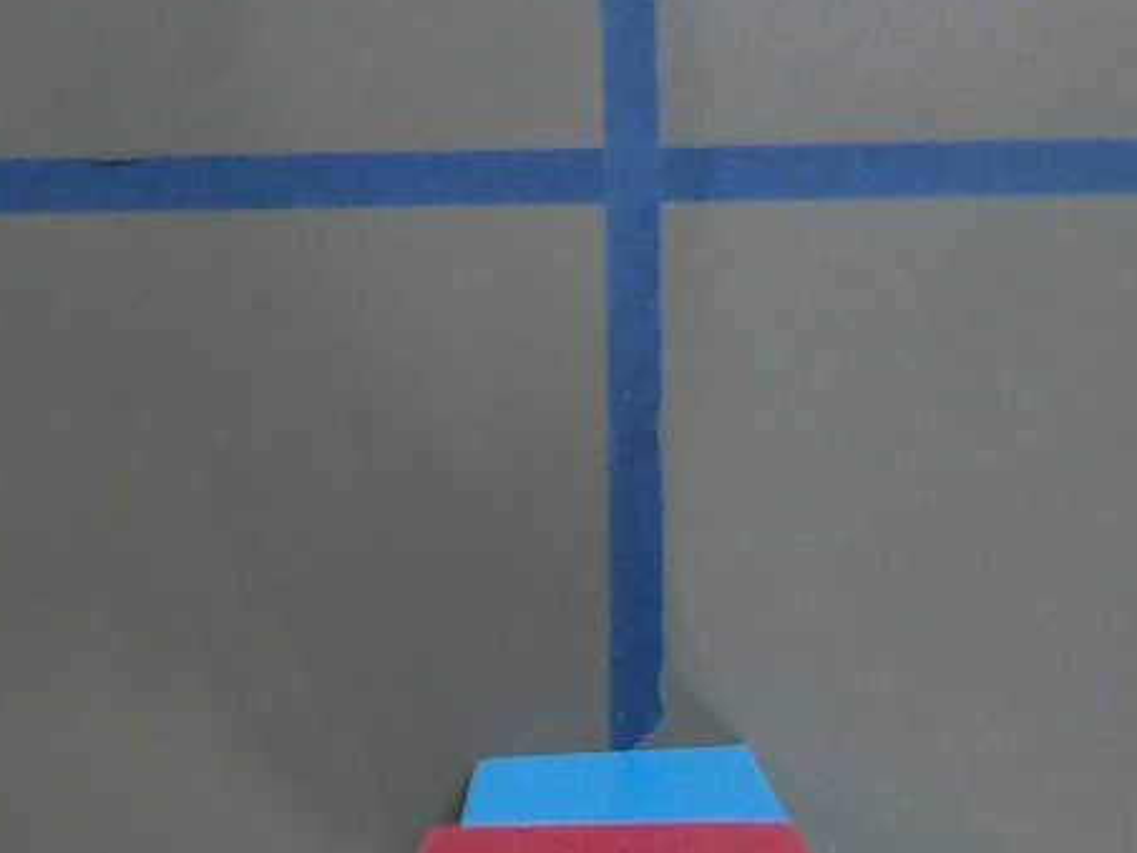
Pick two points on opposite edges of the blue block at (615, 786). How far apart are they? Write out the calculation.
Real size ≈ 5.0 cm
Opposite edges: (468, 789), (767, 783)
Size in the image = √((767 − 468)² + (789 − 783)²) = 299 px
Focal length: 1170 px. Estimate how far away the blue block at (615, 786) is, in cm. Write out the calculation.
Depth = focal length × real size / size in the image = 1170 × 5.0 / 299 = 19.6 cm
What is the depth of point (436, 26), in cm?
21.2
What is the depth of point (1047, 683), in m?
0.21
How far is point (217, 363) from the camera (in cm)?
21.4
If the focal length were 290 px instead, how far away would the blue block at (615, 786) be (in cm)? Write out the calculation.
Depth = focal length × real size / size in the image = 290 × 5.0 / 299 = 4.8 cm
